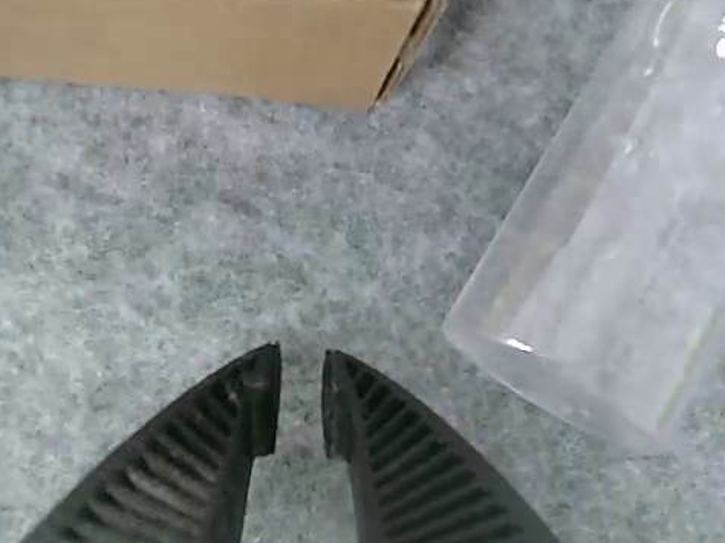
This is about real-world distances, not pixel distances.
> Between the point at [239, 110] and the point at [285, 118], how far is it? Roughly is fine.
Roughly 0.01 m.
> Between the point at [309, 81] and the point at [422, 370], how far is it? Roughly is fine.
Roughly 0.07 m.
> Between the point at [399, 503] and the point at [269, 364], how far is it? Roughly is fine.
Roughly 0.04 m.
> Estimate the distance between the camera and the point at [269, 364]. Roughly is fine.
Roughly 0.12 m.
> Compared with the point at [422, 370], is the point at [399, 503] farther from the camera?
No.
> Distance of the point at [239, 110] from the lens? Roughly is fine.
Roughly 0.15 m.
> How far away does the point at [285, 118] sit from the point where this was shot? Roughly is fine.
Roughly 0.15 m.
